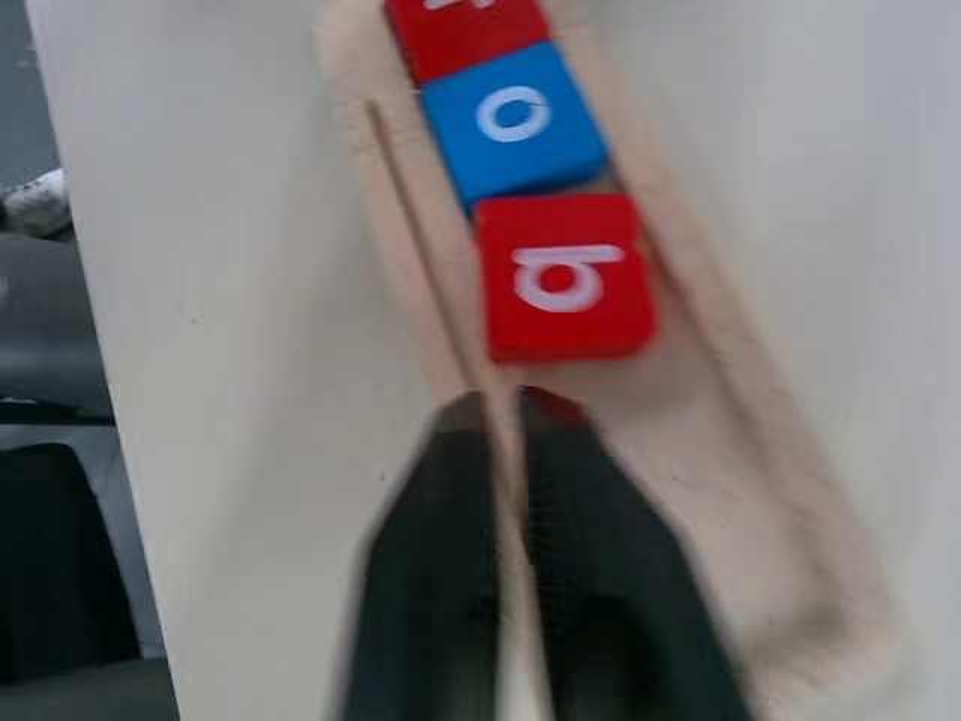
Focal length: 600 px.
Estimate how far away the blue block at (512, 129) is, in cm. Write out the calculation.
Actual span: about 3.1 cm
Edge pixels: (445, 154), (585, 103)
Apparent span = sqrt((585 - 445)^2 + (154 - 103)^2) = 149 px
Depth = focal length * actual span / apparent span = 600 * 3.1 / 149 = 12.5 cm
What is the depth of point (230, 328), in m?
0.146
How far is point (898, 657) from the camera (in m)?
0.098
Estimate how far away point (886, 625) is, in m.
0.100
